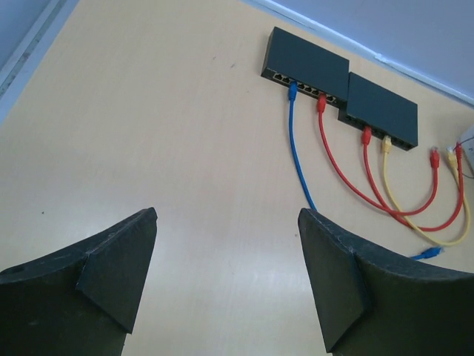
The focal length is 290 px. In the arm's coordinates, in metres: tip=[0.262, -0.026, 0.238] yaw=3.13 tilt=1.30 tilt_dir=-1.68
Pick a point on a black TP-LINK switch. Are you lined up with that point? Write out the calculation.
Black TP-LINK switch: pixel (293, 59)
Spot straight below the gripper: (177, 264)
Error right in the picture ≈ 0.166 m
Error up in the picture ≈ 0.338 m
Picture right, in the arm's axes = (cos(yaw), sin(yaw)) = (cos(3.13), sin(3.13)) = (-1.000, 0.012)
Picture up, in the arm's axes = (-sin(yaw), cos(yaw)) = (-0.012, -1.000)
Move = error right × picture right + error up × picture up = 0.166 × (-1.000, 0.012) + 0.338 × (-0.012, -1.000) = (-0.170, -0.336) m
Target = tip + move = (0.262, -0.026) + (-0.170, -0.336) = (0.092, -0.362) m
Distance to move = √((-0.170)² + (-0.336)²) = 0.377 m
Lined up (within 0.02 m)? 0.377 ≥ 0.02, so no
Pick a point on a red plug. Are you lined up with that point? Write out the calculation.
Red plug: pixel (367, 131)
Spot straight below the gripper: (177, 264)
Error right in the picture ≈ 0.307 m
Error up in the picture ≈ 0.230 m
Picture right, in the arm's axes = (cos(yaw), sin(yaw)) = (cos(3.13), sin(3.13)) = (-1.000, 0.012)
Picture up, in the arm's axes = (-sin(yaw), cos(yaw)) = (-0.012, -1.000)
Move = error right × picture right + error up × picture up = 0.307 × (-1.000, 0.012) + 0.230 × (-0.012, -1.000) = (-0.310, -0.226) m
Target = tip + move = (0.262, -0.026) + (-0.310, -0.226) = (-0.048, -0.252) m
Distance to move = √((-0.310)² + (-0.226)²) = 0.384 m
Lined up (within 0.02 m)? 0.384 ≥ 0.02, so no
